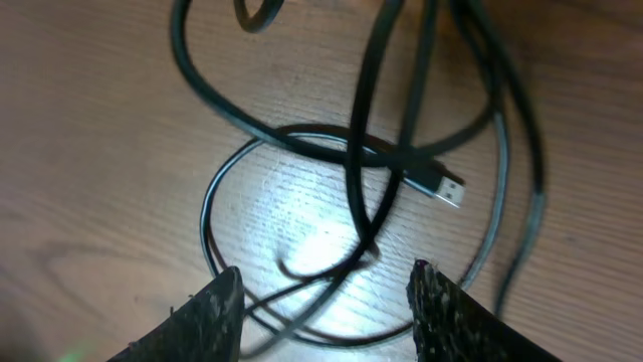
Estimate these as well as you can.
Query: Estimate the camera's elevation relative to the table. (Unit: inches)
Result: Roughly 6.8in
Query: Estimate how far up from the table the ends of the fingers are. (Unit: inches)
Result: Roughly 3.7in
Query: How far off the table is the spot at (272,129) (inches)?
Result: Roughly 0.0in
